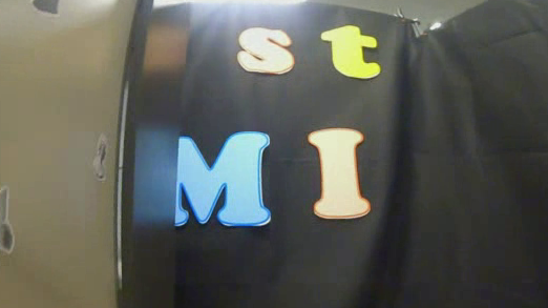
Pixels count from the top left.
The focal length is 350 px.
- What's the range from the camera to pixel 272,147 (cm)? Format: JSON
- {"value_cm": 94.6}
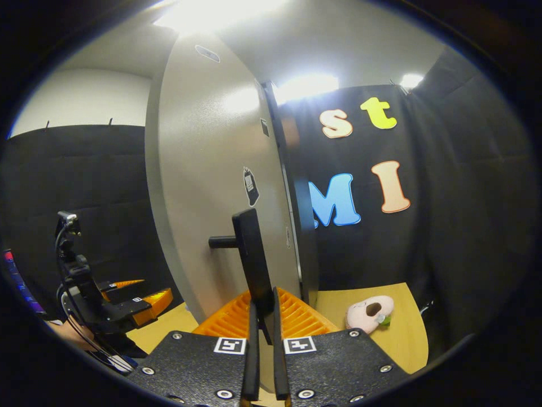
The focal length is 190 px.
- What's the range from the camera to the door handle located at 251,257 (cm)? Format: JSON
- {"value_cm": 10.8}
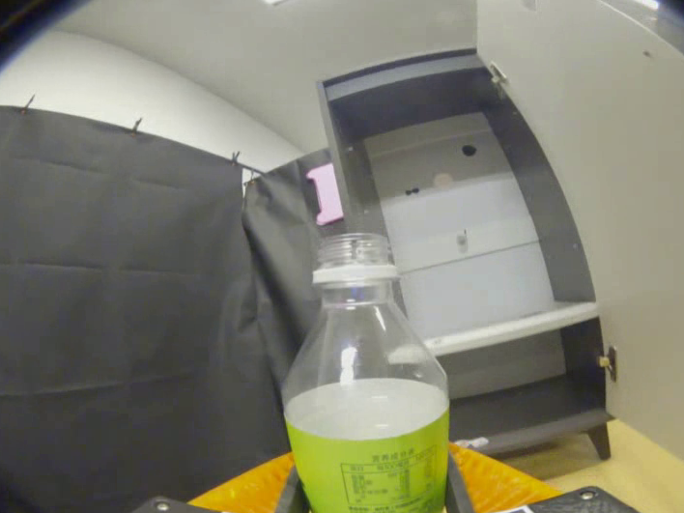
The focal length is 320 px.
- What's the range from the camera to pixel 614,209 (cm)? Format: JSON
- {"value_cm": 25.3}
